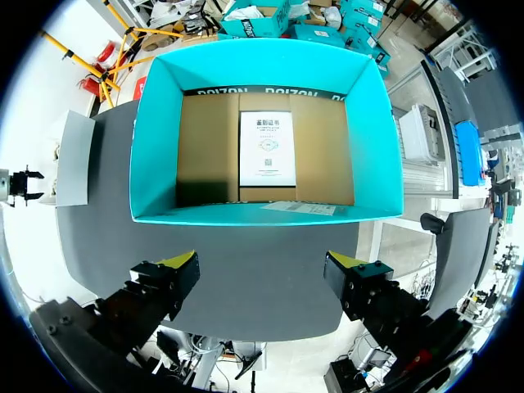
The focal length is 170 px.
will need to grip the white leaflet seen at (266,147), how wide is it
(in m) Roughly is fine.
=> 0.11 m
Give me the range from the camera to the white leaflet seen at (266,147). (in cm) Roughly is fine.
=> 35 cm
